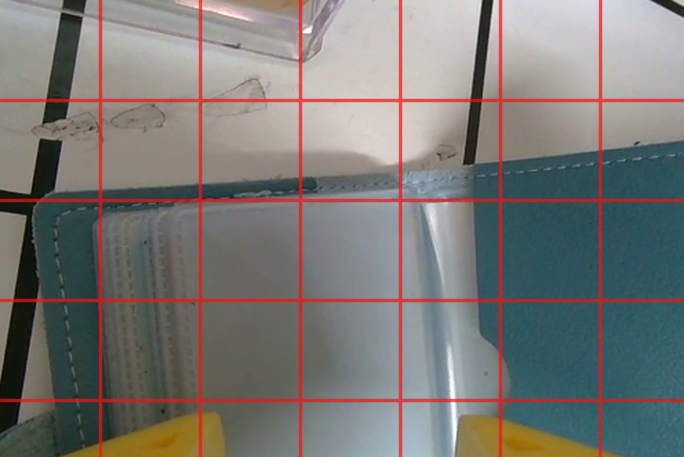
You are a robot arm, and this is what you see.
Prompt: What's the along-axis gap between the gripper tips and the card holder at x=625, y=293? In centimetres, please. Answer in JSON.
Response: {"answer_cm": 2.8}

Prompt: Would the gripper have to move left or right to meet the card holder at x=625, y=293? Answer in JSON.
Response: {"answer": "right"}

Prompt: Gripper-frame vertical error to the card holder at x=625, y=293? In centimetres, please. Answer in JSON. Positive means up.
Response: {"up_cm": 1.2}

